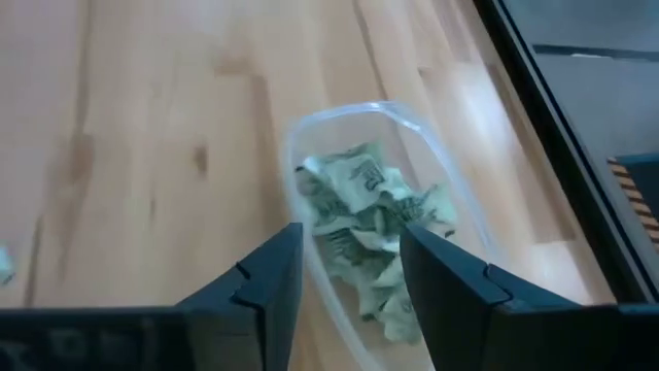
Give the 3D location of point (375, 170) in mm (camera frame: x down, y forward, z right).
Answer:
(-8, 182, 26)

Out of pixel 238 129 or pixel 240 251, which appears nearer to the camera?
pixel 240 251

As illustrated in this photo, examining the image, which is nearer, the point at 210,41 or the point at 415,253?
the point at 415,253

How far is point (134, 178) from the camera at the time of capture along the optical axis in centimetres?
19.5

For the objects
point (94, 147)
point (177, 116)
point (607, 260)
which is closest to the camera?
point (94, 147)

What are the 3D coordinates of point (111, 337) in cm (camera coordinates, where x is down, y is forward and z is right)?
(1.6, 3.4, -2.2)

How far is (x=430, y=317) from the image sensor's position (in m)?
0.085

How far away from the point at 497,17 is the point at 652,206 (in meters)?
1.710

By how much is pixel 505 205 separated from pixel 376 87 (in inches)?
5.30

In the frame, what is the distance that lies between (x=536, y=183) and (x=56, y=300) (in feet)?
1.064

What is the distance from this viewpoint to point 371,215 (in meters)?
0.180

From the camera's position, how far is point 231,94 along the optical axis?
235 mm

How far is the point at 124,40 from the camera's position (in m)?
0.233

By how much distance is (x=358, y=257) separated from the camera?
0.597 ft

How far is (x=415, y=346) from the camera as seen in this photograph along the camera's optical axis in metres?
0.193

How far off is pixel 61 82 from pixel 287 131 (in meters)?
0.145

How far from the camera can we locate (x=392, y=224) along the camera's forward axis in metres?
0.177
